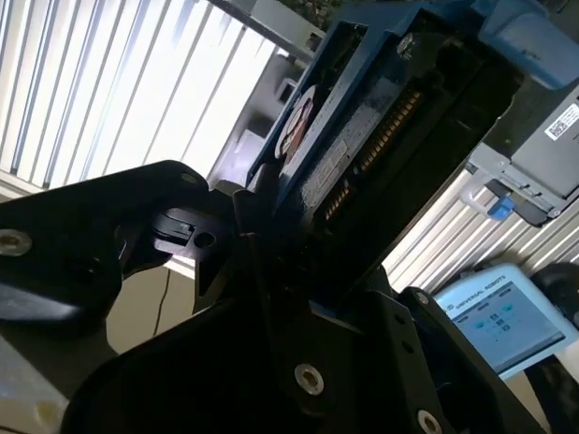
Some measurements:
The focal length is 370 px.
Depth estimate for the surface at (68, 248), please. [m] Along the camera's viewing axis, the surface at (68, 248) is 0.070 m out.
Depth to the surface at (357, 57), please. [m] Looking through the camera, the surface at (357, 57) is about 0.114 m away.
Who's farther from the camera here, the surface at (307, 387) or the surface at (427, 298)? Of the surface at (307, 387) and the surface at (427, 298), the more remote from the camera is the surface at (427, 298).
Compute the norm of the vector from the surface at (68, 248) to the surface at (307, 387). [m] The direct distance between the surface at (68, 248) and the surface at (307, 387) works out to 0.052 m.
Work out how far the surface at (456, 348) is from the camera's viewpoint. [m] The depth of the surface at (456, 348) is 0.101 m.
